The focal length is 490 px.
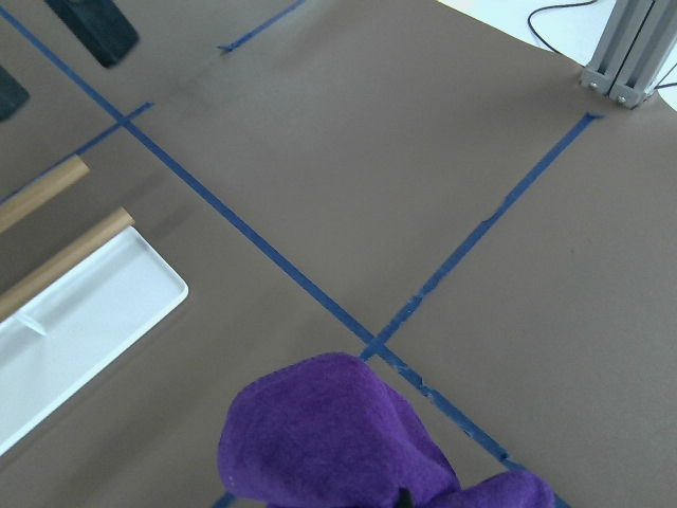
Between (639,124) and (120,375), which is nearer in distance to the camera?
(120,375)

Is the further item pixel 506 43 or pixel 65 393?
pixel 506 43

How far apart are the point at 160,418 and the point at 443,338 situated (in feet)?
0.802

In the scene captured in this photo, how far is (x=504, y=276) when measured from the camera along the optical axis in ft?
1.445

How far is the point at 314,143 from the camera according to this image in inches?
21.29

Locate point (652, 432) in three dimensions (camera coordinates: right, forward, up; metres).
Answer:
(0.234, 0.366, -0.135)

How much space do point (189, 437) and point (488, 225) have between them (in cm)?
32.4

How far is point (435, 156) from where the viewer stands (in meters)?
0.518

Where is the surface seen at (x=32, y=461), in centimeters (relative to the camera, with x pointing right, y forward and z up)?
(-24.7, 39.1, -16.9)

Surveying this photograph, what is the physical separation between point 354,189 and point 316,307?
0.136m

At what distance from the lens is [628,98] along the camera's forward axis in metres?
0.519

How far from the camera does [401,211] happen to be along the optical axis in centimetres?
48.6

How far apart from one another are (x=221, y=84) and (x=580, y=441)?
53.4cm

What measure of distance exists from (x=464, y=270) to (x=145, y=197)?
1.110 feet

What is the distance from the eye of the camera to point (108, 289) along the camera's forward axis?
0.467 metres

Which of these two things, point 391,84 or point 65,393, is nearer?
point 65,393

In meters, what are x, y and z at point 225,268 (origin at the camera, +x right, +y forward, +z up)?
(-0.109, 0.468, -0.015)

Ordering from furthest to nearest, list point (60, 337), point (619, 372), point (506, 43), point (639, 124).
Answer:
point (506, 43)
point (639, 124)
point (60, 337)
point (619, 372)

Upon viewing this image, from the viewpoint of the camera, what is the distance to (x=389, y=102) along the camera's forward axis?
564 millimetres

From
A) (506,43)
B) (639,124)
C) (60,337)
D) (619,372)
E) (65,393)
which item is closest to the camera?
(619,372)

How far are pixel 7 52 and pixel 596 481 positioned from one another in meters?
0.846

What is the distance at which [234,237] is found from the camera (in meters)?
0.486

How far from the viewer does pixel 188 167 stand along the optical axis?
537mm
